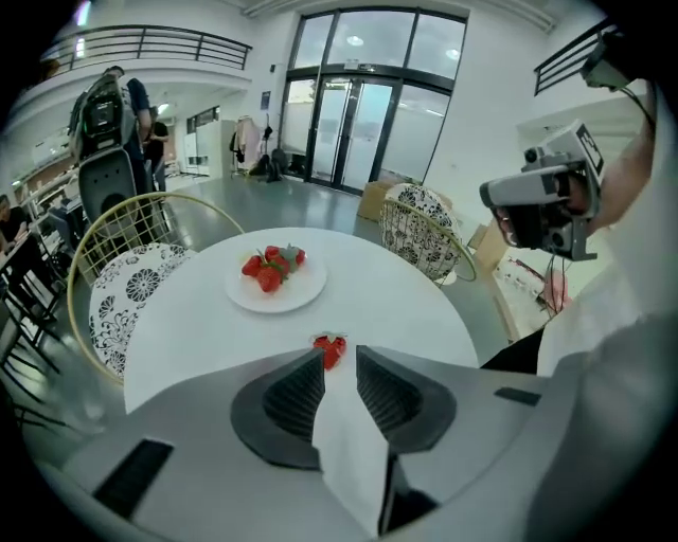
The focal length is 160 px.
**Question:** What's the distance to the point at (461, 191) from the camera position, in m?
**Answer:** Depth: 2.338 meters.

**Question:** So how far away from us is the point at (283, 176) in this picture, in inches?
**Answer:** Close to 134.4 inches.

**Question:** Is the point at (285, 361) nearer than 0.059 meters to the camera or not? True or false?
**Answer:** False

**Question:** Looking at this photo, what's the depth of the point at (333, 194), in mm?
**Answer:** Its depth is about 3032 millimeters.

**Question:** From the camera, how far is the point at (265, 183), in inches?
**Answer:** It's about 118.5 inches away.

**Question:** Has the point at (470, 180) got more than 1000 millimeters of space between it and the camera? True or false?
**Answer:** True

